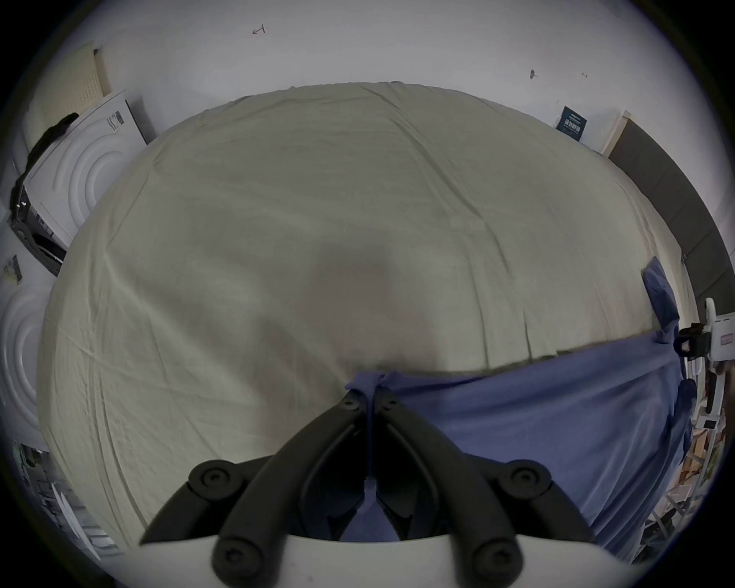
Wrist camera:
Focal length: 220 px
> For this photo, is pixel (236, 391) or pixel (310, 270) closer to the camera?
Pixel (236, 391)
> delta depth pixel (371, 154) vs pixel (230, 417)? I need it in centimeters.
10.1 centimetres
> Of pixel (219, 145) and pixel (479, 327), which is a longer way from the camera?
Pixel (219, 145)
